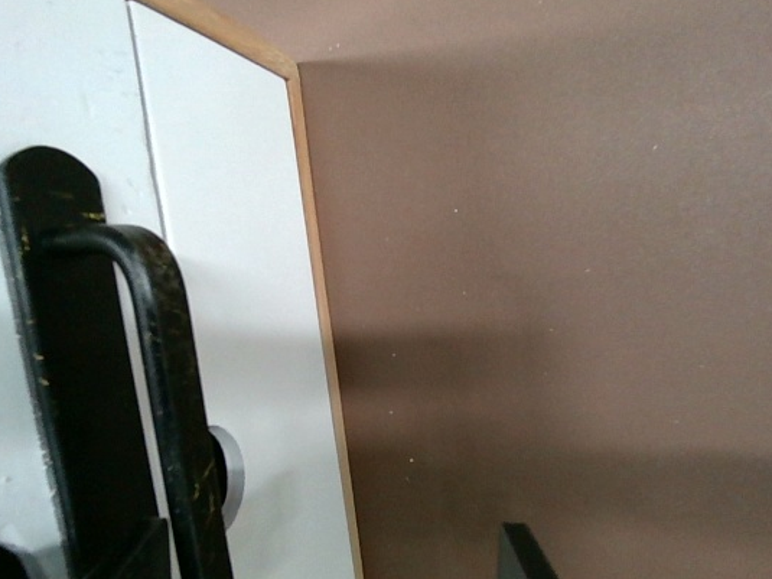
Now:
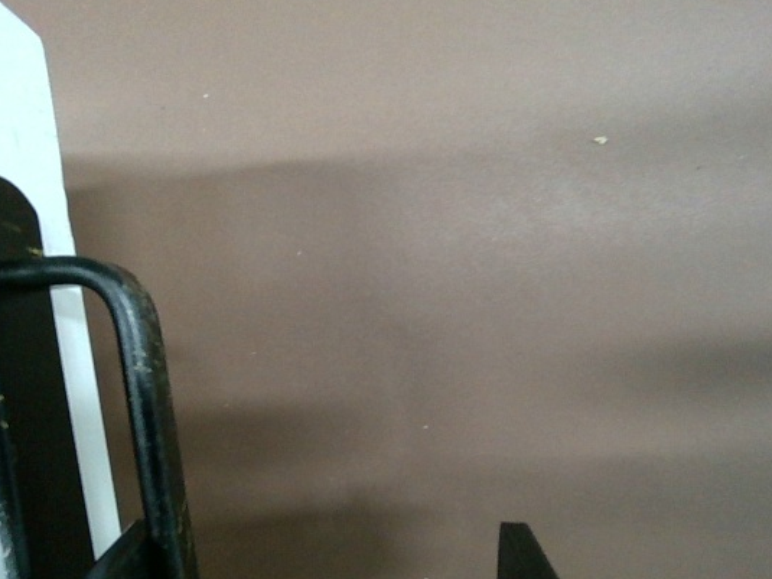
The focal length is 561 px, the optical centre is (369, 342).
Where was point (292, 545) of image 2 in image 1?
[618, 491]
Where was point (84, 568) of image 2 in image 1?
moved
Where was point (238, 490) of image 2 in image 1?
[558, 425]
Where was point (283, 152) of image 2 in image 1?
[641, 17]
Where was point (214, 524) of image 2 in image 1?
[527, 459]
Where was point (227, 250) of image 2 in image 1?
[560, 149]
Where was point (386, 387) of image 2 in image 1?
[763, 316]
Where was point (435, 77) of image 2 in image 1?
out of view
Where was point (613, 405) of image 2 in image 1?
out of view
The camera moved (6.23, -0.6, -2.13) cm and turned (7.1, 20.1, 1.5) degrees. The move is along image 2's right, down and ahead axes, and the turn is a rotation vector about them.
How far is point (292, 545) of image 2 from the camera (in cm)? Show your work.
Match in image 1: (618, 491)
Lens distortion: small
Corrected for the turn = (618, 491) rotated by (-7.1, -20.1, -1.5) degrees = (416, 548)
Parallax in x = 416 − 292 = 124 px
Pixels from centre = 416 − 369 = 47 px
Depth = (focal length × move right − pixels from centre × move ahead) ÷ parallax = (561 × 6.23 − 47 × (-2.13)) ÷ 124 = (3495.03 − (-100.11)) ÷ 124 = 3595.14 ÷ 124 = 29.0 cm
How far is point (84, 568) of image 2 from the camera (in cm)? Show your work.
Match in image 1: it moved, so can't triangulate
Estimated depth ≈ 16.1 cm
